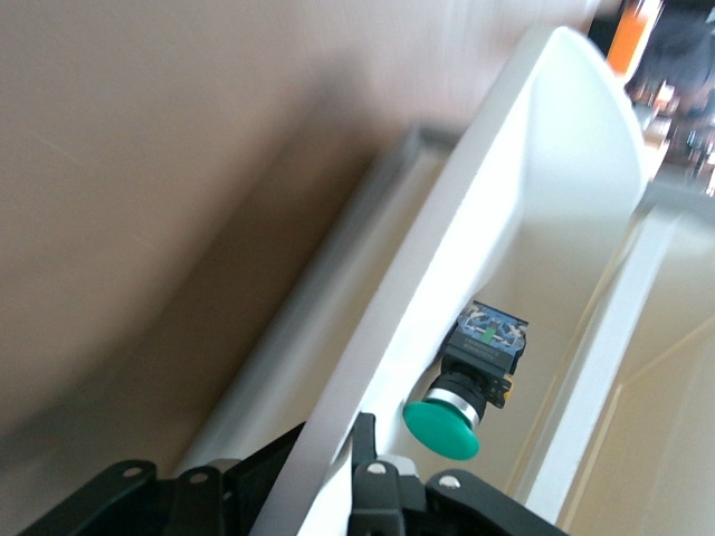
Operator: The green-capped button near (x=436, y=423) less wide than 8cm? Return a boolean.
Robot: True
